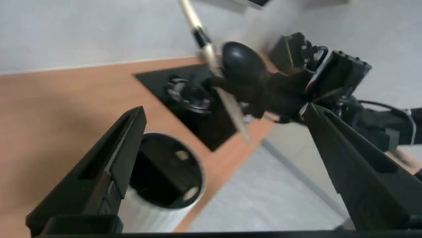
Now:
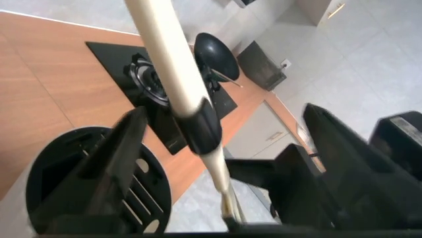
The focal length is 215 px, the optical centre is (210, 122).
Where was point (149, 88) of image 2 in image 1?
[187, 101]
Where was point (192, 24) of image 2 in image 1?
[216, 37]
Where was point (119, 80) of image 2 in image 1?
[163, 99]
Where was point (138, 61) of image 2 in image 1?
[173, 80]
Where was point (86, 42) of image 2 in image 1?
[133, 74]
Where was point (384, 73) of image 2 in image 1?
out of view
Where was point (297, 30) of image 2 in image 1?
[326, 13]
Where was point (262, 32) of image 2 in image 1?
[289, 24]
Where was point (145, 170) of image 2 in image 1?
[184, 158]
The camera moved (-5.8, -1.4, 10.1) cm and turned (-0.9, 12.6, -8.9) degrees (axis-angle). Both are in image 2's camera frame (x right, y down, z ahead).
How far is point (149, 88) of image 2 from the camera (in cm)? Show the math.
Same point in image 1: (187, 101)
Lens distortion: small
Corrected for the turn = (187, 101) rotated by (0.9, -12.6, 8.9) degrees = (141, 89)
Parallax in x = 141 − 149 = -8 px, too small to triangulate
Estimated depth ≈ 71.0 cm
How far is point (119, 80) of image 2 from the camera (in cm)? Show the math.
Same point in image 1: (163, 99)
Lens distortion: small
Corrected for the turn = (163, 99) rotated by (0.9, -12.6, 8.9) degrees = (115, 82)
Parallax in x = 115 − 119 = -4 px, too small to triangulate
Estimated depth ≈ 63.6 cm
